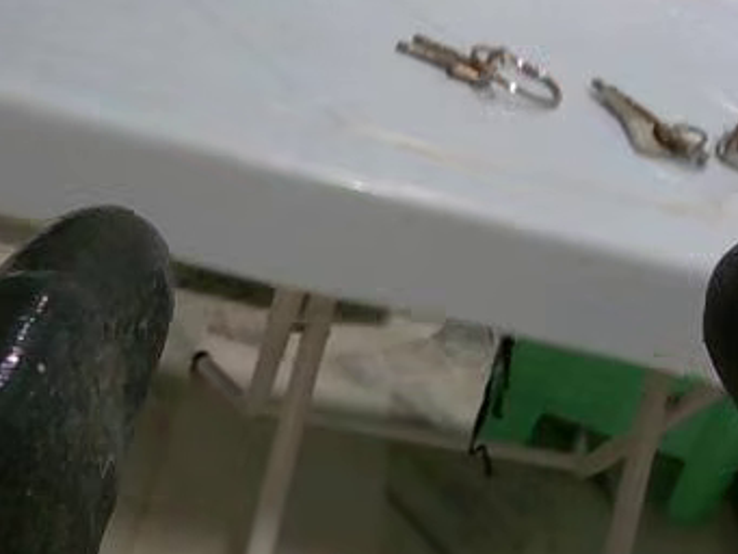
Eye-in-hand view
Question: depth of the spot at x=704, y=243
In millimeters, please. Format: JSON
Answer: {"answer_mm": 287}

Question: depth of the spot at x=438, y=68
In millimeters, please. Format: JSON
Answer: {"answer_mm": 361}

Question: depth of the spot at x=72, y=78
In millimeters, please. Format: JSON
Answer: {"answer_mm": 275}

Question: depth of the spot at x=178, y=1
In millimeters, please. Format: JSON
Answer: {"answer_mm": 354}

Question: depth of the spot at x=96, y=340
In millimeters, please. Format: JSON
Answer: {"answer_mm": 80}

